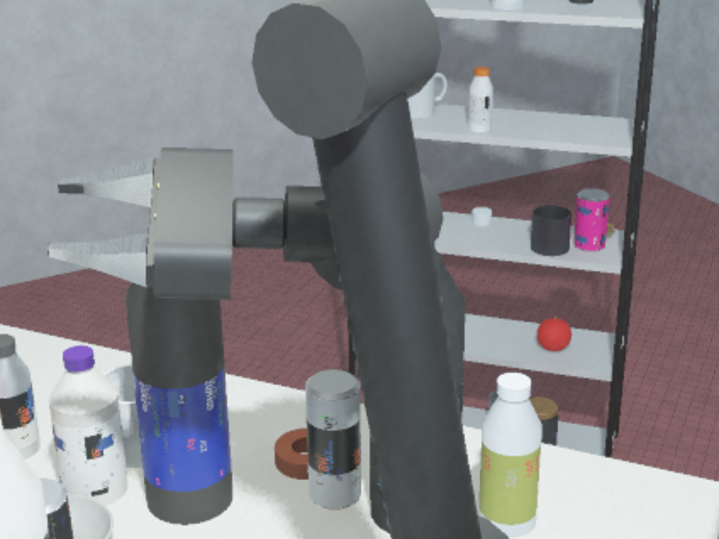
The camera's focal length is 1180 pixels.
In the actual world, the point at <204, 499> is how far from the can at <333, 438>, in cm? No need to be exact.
14
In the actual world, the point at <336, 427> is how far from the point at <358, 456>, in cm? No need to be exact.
5
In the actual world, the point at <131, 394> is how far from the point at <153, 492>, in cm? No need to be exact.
17
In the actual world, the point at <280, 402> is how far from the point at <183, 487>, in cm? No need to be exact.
24
